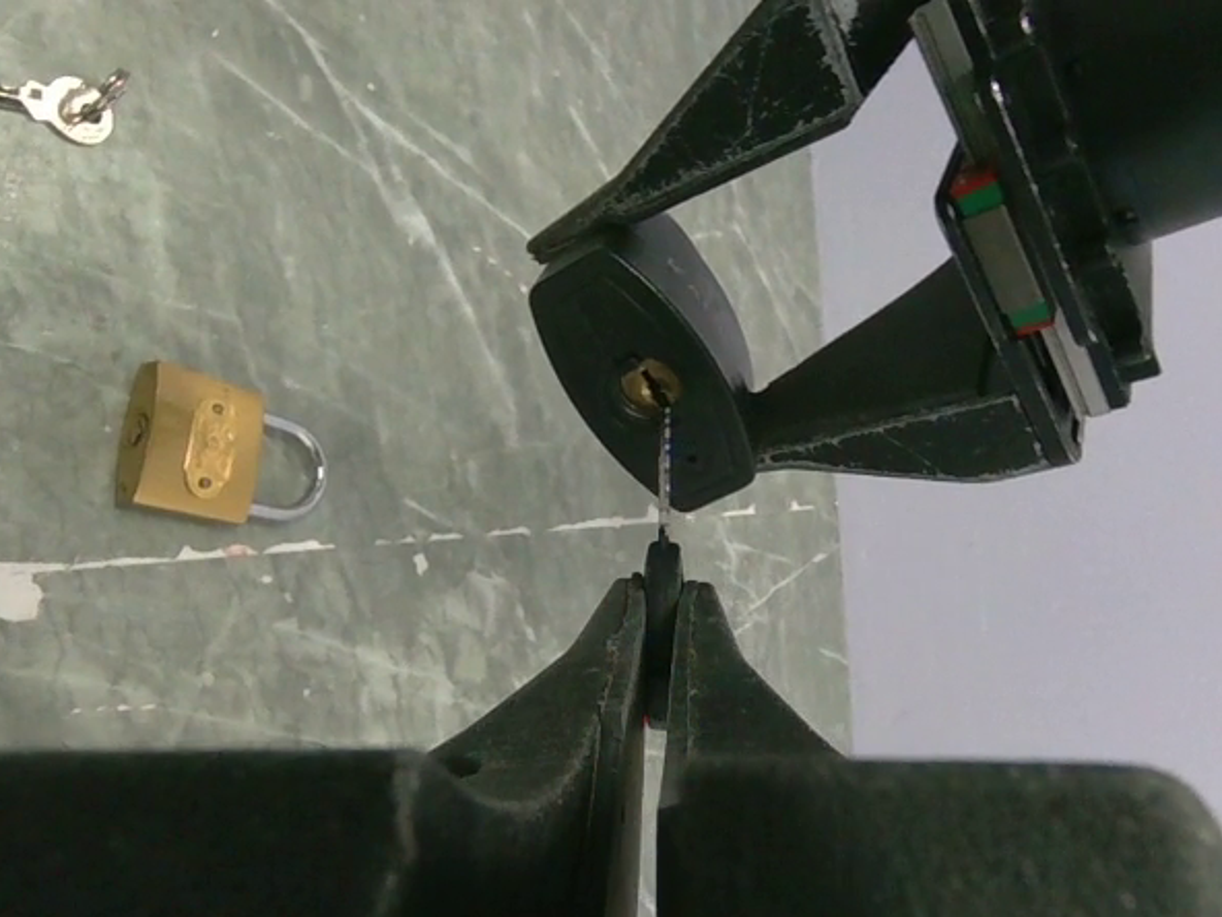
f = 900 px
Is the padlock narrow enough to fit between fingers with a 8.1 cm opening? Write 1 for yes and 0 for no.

1

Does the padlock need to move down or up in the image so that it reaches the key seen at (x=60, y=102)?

up

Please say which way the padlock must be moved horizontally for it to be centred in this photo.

right

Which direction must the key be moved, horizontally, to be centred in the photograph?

right

